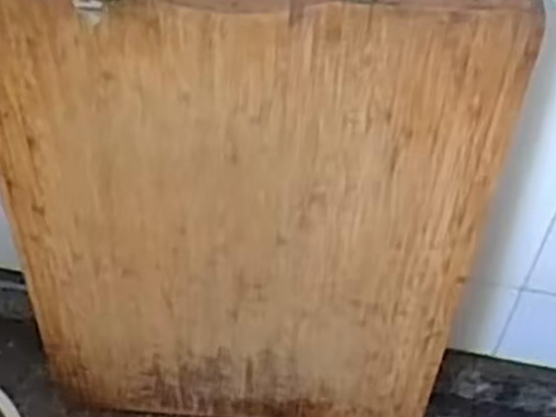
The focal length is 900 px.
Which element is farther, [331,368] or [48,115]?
[331,368]

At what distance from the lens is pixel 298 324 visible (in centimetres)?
59.1

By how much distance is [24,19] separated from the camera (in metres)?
0.425

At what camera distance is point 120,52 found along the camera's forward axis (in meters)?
0.438

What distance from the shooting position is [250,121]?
0.467 m

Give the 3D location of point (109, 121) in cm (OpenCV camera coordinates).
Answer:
(-8.9, -4.5, 47.1)

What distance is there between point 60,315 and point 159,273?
8.7cm

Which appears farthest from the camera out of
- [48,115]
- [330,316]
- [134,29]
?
[330,316]

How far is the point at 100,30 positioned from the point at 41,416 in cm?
36.3

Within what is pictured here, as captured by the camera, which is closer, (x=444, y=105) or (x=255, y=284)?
(x=444, y=105)

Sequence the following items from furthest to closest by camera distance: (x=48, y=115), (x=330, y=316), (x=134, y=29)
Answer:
(x=330, y=316) > (x=48, y=115) > (x=134, y=29)

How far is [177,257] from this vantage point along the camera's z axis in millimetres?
545

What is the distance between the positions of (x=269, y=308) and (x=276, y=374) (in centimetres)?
7.9

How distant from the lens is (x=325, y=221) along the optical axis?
51.6 centimetres

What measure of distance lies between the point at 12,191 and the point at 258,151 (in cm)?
14.8

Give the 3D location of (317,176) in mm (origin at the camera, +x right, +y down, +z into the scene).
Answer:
(21, -17, 493)

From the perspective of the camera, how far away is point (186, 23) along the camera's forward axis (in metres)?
0.424

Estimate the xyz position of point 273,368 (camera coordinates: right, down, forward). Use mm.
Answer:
(-3, 113, 631)

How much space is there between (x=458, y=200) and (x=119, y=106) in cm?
18.9

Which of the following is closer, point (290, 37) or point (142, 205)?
point (290, 37)

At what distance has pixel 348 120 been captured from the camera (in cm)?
46.2

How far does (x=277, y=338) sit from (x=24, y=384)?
22.9 centimetres

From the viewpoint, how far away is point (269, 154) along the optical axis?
18.96 inches
